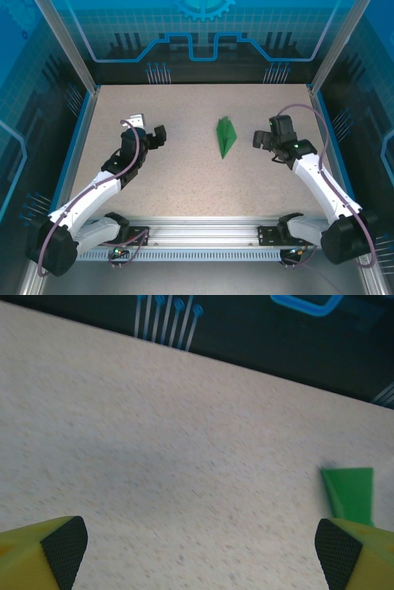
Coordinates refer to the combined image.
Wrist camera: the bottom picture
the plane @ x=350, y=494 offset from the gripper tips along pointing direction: 23.4 cm
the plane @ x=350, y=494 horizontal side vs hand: right
